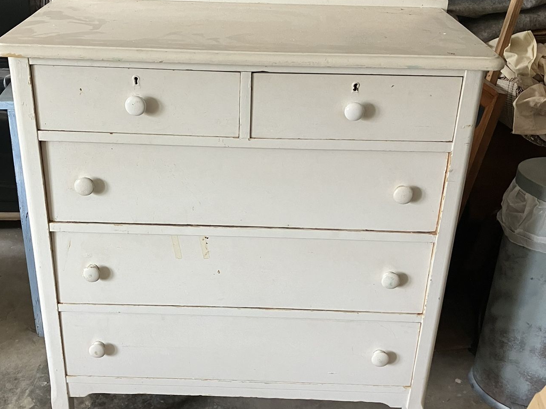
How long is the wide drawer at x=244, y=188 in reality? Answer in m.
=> 0.81 m
